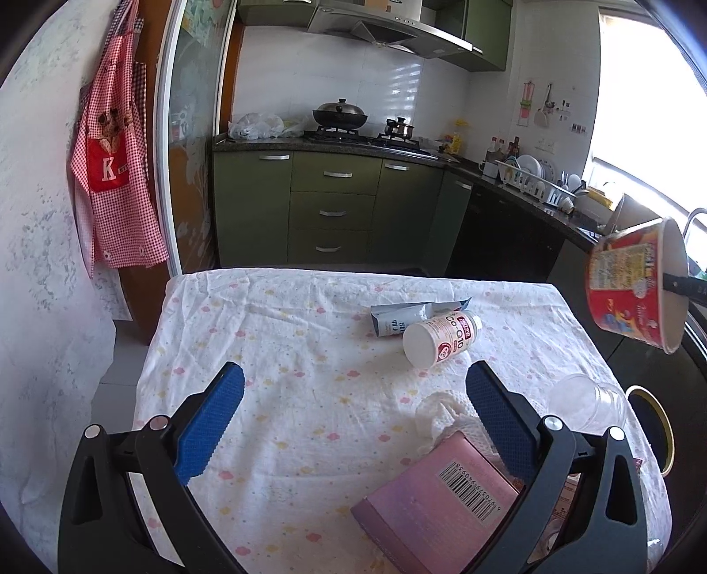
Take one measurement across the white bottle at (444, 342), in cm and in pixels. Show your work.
Real size ≈ 4.2 cm
Opposite edges: (436, 316), (449, 357)
Size in pixels = √((449 − 436)² + (357 − 316)²) = 43 px
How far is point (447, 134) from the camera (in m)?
1.780
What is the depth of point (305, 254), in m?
1.538
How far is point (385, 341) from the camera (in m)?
0.287
